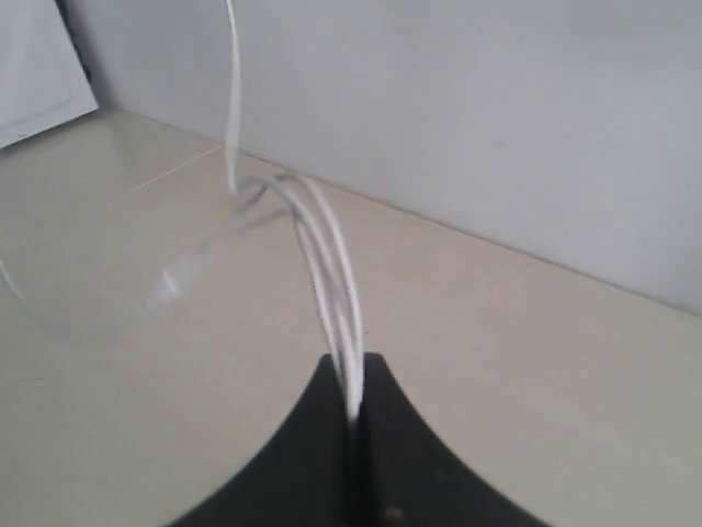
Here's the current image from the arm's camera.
the depth at the spot at x=507, y=111 in centimeters?
54.1

Tell me the distance from the viewpoint to the spot at x=248, y=494. Give it in centimeters.
6.7

Find the distance between the spot at x=658, y=133 and the camera. Give it in centimeters.
45.3

From where this photo was taken, how far away is the spot at x=441, y=405 in centimeters?
47.3

How much farther from the viewer is the spot at x=299, y=324 than the spot at x=686, y=179 in centimeters?
11.8

Is the spot at x=97, y=334 less than 30 cm away from where the picture was taken? Yes or no?
No.

